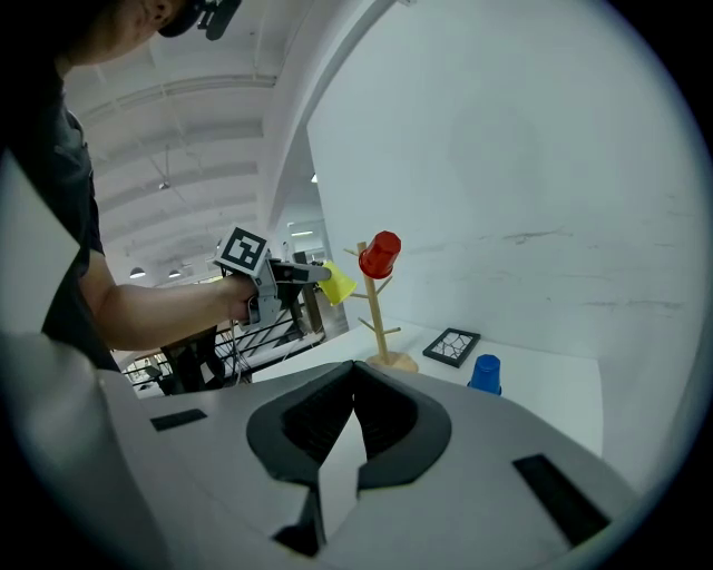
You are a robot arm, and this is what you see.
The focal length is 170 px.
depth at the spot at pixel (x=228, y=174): 2752 mm
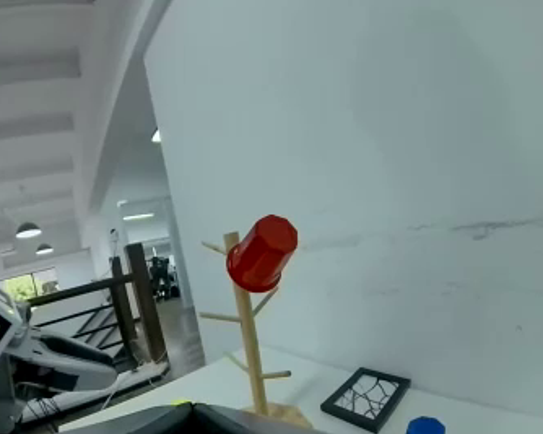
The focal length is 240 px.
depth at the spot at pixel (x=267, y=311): 680 mm
